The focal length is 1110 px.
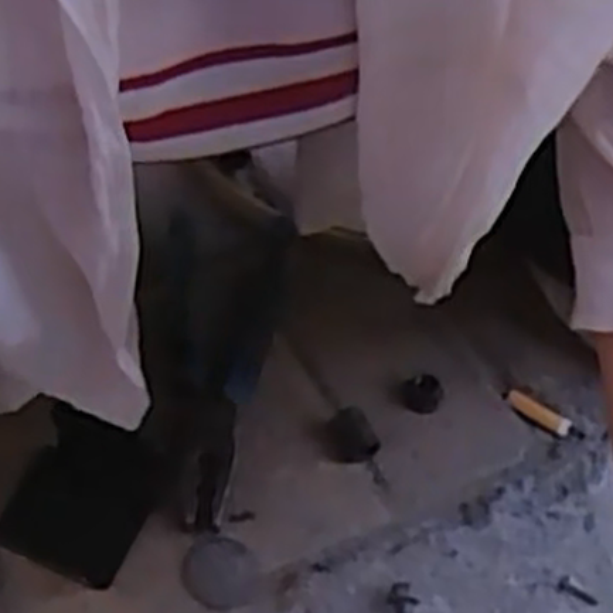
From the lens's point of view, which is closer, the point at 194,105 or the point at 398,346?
the point at 194,105

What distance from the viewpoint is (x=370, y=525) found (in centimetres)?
59.3

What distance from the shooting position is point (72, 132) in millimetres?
269

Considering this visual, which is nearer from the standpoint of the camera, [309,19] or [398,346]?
[309,19]

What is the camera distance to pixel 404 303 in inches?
26.74

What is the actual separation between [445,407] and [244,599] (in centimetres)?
16.2

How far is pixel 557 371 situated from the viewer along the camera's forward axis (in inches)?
25.97

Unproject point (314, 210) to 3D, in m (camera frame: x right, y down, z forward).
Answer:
(0.004, -0.049, 0.563)

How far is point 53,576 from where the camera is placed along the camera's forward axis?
557mm

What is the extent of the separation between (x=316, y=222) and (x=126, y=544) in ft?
0.624

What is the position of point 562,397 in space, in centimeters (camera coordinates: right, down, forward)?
(14.6, 5.1, 65.0)

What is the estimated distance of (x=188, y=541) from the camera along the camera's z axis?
573 millimetres

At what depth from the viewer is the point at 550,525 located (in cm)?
59.5

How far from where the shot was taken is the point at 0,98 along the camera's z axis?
10.11 inches

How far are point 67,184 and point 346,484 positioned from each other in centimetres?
34.8

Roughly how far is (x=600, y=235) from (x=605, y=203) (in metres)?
0.011

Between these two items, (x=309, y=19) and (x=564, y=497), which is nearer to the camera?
(x=309, y=19)

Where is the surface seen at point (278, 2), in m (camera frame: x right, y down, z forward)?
(-0.007, -0.078, 0.278)

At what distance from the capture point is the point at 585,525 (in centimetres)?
59.7

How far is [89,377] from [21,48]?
0.541 ft

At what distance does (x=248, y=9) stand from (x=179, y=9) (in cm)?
1.8
